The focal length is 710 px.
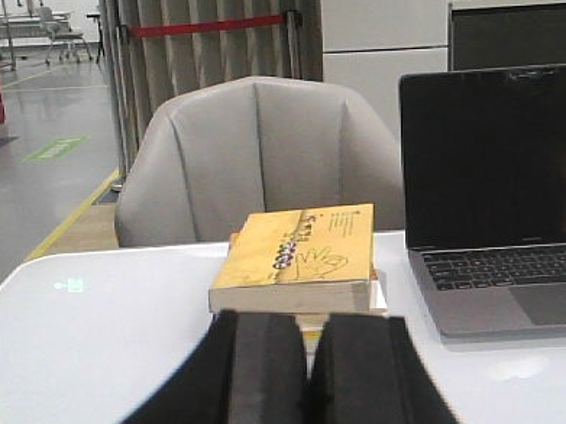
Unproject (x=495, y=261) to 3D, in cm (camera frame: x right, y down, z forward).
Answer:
(23.6, 5.5, 77.9)

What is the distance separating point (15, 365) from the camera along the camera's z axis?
66.0 cm

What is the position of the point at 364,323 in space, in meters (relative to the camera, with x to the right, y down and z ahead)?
(0.013, 0.017, 0.110)

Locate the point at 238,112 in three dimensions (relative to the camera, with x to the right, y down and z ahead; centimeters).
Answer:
(-7.4, -16.6, 118.3)

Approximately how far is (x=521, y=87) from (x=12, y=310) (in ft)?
1.999

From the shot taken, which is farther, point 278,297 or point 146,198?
point 146,198

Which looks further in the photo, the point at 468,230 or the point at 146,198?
the point at 146,198

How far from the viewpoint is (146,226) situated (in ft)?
3.532

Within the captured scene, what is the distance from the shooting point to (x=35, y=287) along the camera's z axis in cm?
82.7

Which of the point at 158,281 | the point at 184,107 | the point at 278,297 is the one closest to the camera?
the point at 278,297

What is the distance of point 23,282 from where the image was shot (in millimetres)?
842

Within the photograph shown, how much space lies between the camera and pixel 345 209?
2.623ft

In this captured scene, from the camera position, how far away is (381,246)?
0.869 metres

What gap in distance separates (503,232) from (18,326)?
53.9 centimetres

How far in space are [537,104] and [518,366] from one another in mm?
338

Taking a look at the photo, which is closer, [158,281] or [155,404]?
[155,404]

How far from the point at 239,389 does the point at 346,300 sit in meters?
0.533

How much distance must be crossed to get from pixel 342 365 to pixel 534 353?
0.562 metres

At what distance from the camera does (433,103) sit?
2.623ft

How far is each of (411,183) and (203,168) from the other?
44.5 centimetres

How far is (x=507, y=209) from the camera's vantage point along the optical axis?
32.21 inches

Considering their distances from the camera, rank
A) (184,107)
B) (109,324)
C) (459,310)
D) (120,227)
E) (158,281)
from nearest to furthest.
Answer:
(459,310) → (109,324) → (158,281) → (120,227) → (184,107)

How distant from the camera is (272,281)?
635 millimetres
